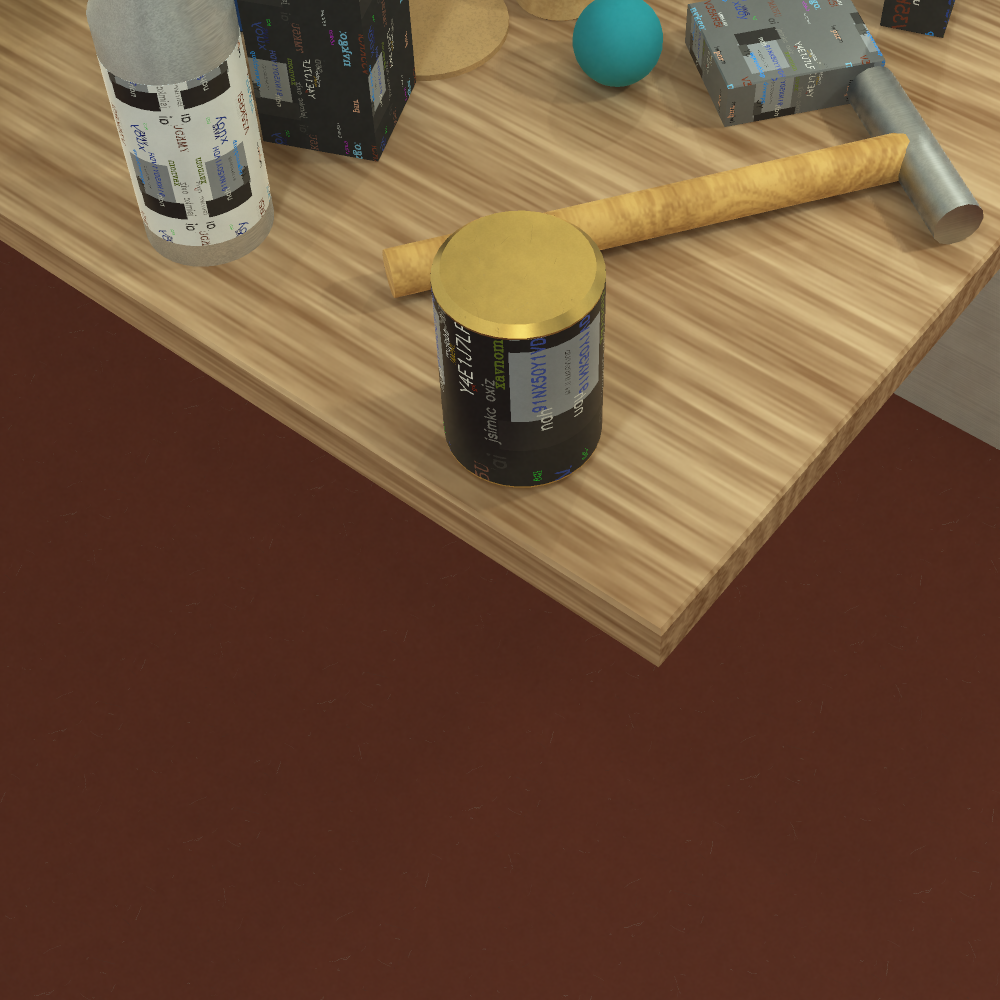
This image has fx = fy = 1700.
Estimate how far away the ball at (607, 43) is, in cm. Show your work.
Physical size ≈ 4.8 cm
Endpoints: (573, 43), (662, 43)
Size in pixels = 662 - 573 = 89 px
Distance from the camera = focal length × physical size / size in pixels = 1700 × 4.8 / 89 = 91.7 cm
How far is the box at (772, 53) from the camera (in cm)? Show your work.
Physical size ≈ 9.3 cm
Endpoints: (697, 67), (870, 35)
Size in pixels = √((870 - 697)² + (67 - 35)²) = 176 px
Distance from the camera = focal length × physical size / size in pixels = 1700 × 9.3 / 176 = 89.8 cm
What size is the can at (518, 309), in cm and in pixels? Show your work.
Physical size ≈ 12.6 cm
Endpoints: (518, 211), (518, 487)
Size in pixels = 487 - 211 = 276 px
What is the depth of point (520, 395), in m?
0.725
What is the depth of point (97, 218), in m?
0.896
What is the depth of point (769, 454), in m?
0.790
